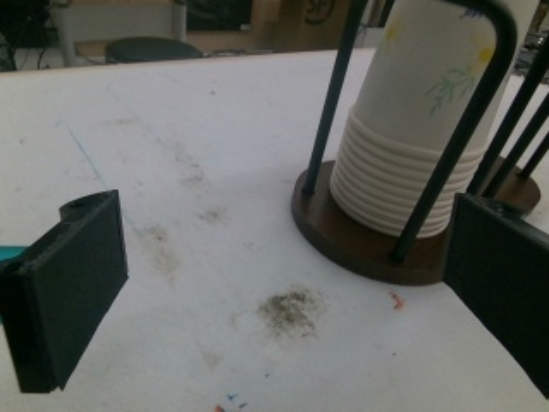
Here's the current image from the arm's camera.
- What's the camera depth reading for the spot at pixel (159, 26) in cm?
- About 177.0 centimeters.
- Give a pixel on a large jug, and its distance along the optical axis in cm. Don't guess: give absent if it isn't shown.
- absent
